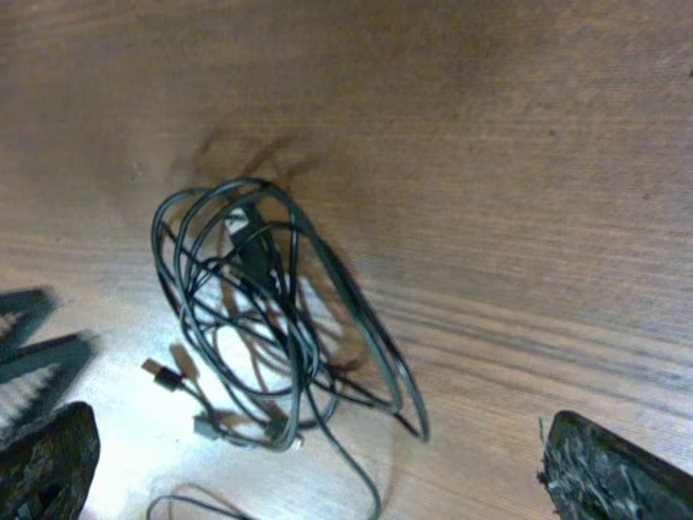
**please estimate depth for the spot at x=16, y=35
Answer in m. Number only.**
0.316

**Okay, the spot at x=75, y=110 versus the spot at x=380, y=272: which one's closer to the camera?**
spot at x=380, y=272

**Camera distance of the spot at x=498, y=319 (m)? Number only.**
0.200

